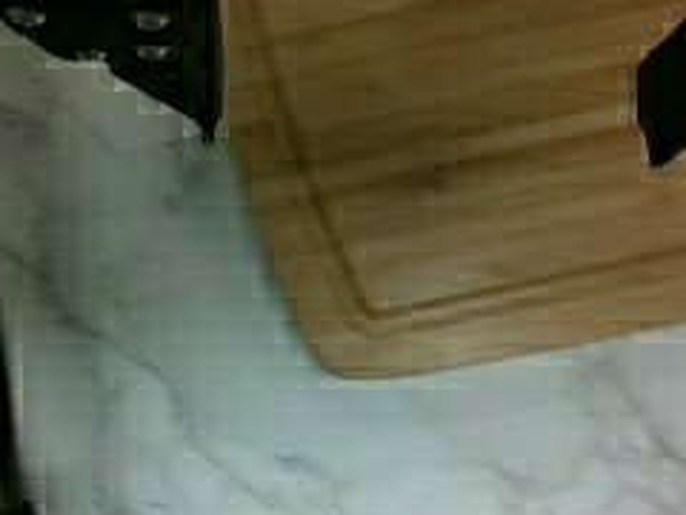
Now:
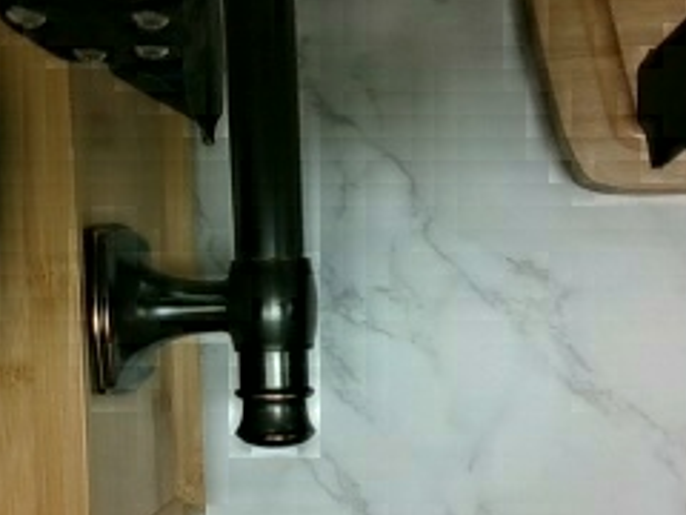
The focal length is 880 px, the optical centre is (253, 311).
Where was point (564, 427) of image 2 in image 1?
out of view
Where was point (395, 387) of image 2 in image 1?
out of view
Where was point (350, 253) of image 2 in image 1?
[118, 472]
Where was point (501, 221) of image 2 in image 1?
[266, 420]
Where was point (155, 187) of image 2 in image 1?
out of view
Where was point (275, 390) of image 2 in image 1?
out of view
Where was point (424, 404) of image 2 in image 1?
out of view
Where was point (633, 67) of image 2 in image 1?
[360, 258]
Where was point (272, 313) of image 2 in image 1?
out of view
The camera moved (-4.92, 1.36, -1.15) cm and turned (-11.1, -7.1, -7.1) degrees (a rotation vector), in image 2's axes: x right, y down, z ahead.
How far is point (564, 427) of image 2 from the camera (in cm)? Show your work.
Match in image 1: out of view, so can't triangulate
Depth by eye ≈ 33.0 cm
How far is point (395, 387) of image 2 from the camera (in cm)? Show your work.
Match in image 1: out of view, so can't triangulate
Depth by eye ≈ 34.1 cm
